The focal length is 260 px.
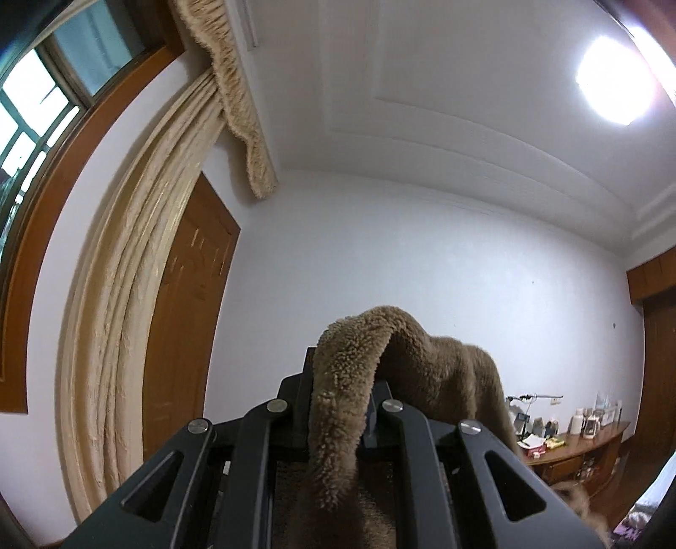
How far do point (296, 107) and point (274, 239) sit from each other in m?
1.11

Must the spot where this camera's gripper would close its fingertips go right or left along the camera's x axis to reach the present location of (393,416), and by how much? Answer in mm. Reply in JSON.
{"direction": "right", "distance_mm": 20}

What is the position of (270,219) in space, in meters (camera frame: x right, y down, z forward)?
(-0.558, -0.627, 2.209)

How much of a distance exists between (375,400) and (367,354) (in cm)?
1.8

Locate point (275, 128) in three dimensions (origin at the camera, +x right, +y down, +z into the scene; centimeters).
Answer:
(-44.7, -126.2, 171.2)

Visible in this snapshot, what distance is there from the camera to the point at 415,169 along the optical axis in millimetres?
2015

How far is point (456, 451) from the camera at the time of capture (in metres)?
0.06

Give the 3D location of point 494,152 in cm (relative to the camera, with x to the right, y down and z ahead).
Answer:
(125.7, -107.1, 153.3)

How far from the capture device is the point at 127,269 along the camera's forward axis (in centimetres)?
79.3

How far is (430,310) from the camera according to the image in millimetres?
1925

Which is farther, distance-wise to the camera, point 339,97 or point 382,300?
point 382,300

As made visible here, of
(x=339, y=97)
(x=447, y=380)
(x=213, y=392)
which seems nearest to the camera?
(x=447, y=380)

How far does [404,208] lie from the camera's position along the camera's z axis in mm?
2208

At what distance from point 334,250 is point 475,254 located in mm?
1253

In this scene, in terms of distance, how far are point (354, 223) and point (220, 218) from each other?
43.58 inches

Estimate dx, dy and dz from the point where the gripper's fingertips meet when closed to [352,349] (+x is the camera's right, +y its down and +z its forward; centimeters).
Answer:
(0.7, -1.3, -3.8)

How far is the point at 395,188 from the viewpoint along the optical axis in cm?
227.6

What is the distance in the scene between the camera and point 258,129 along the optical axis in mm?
1510

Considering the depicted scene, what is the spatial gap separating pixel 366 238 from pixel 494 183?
4.327ft

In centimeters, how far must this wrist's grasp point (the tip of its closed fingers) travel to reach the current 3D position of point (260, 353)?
187.0

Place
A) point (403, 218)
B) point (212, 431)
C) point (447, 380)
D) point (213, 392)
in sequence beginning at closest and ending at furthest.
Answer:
1. point (212, 431)
2. point (447, 380)
3. point (213, 392)
4. point (403, 218)

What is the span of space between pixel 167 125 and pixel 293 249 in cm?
142.0

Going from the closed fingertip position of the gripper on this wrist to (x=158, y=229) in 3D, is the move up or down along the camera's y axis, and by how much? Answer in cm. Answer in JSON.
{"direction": "up", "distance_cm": 30.0}

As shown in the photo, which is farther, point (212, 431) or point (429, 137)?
point (429, 137)

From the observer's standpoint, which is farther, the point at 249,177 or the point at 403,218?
the point at 403,218

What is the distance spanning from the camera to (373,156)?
1.97 metres

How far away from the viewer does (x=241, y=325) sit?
1931 millimetres
